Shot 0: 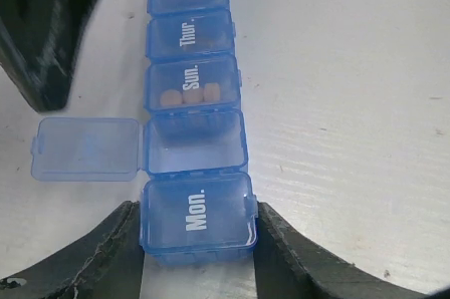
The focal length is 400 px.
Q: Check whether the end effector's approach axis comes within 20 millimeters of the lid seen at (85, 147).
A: Nope
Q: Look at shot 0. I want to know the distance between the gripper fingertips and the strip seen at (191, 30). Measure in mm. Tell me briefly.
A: About 82 millimeters straight-line.
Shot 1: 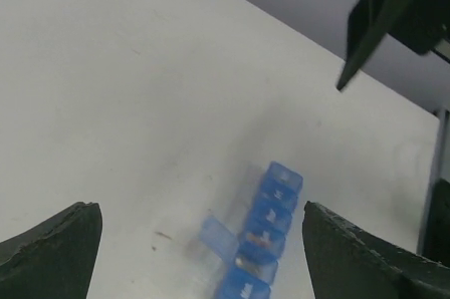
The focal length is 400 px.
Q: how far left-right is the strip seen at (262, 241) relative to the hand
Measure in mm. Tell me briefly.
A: For the strip seen at (262, 241): 56 millimeters right.
